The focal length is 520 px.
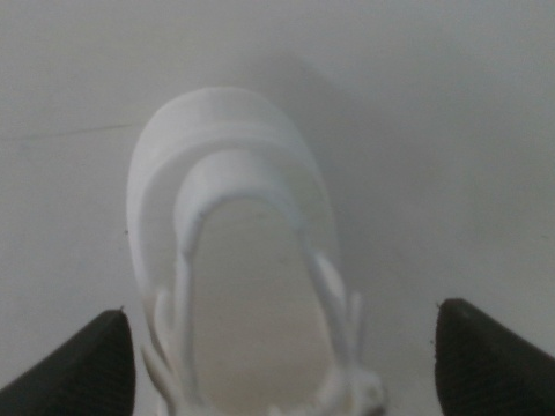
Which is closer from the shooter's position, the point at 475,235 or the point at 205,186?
the point at 205,186

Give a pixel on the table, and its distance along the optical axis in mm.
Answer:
[502, 139], 154 mm

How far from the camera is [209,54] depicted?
5.40 inches

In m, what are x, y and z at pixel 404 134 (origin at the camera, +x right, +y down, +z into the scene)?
(0.036, -0.021, 0.149)

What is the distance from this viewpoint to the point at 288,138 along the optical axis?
14.2 centimetres

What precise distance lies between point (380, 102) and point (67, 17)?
3.31 inches

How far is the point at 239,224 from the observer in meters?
0.128

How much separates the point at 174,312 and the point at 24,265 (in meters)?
0.043

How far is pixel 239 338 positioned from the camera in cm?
12.8

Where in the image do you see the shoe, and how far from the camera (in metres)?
(237, 232), 0.128 metres

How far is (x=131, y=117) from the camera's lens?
13.7cm

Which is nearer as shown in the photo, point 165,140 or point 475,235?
point 165,140

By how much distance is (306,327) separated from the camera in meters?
0.131

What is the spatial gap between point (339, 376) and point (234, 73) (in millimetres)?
83

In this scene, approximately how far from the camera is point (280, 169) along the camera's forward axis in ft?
0.464

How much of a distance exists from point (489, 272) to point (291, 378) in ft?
0.240

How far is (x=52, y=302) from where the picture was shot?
144mm

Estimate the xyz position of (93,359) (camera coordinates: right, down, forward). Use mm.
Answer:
(-33, 27, 93)
